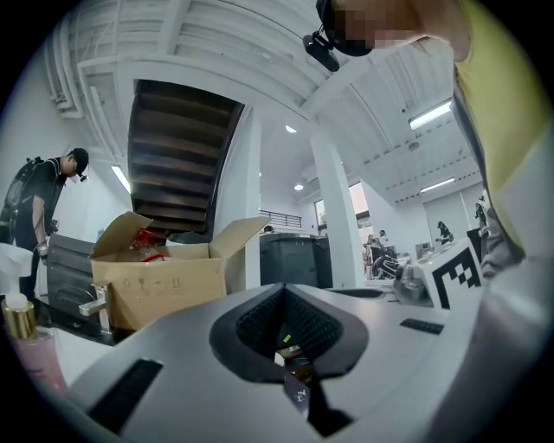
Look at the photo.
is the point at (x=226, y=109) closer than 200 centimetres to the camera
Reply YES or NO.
YES
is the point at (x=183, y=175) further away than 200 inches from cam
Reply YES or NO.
NO
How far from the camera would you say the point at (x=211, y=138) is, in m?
about 1.371 metres
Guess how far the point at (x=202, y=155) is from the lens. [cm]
about 143.9 centimetres
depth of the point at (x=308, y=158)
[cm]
about 509.1 centimetres
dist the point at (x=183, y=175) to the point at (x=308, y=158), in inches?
about 189.3 inches
